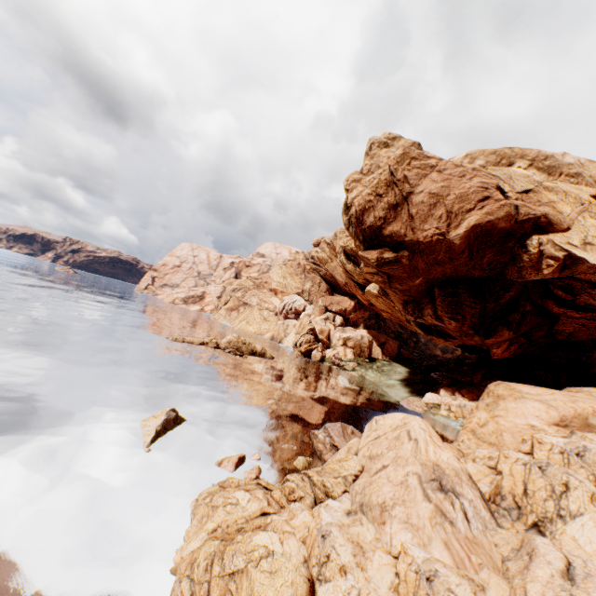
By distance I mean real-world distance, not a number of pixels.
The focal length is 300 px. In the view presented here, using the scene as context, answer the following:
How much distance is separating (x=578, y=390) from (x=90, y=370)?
2996 centimetres

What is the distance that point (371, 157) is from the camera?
48938 millimetres

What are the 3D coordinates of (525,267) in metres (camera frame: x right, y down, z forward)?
(25.48, -3.39, 33.34)

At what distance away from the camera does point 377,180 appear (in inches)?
1527

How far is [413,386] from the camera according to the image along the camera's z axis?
171ft

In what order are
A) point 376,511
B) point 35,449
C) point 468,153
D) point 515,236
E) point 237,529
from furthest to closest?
point 468,153 → point 515,236 → point 35,449 → point 237,529 → point 376,511

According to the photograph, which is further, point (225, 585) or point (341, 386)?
point (341, 386)

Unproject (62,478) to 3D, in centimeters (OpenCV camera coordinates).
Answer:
(-878, 673, 1113)

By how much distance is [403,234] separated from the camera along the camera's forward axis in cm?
3650

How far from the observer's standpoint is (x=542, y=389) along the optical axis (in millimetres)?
10812

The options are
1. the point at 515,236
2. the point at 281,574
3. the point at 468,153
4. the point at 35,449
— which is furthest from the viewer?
the point at 468,153

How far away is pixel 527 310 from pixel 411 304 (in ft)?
46.6

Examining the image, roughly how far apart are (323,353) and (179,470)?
174ft

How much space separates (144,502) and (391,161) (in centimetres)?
3997

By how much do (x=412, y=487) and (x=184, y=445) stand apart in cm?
1248

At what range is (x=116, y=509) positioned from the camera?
34.1 ft

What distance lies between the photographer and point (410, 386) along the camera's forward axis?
52188 millimetres

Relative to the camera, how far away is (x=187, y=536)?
8.86 m

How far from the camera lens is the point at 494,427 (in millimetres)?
10461

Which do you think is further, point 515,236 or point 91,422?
point 515,236

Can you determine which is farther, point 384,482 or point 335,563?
point 384,482

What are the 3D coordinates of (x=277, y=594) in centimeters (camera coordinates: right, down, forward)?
(-42, 626, 629)

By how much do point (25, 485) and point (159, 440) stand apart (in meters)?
5.79
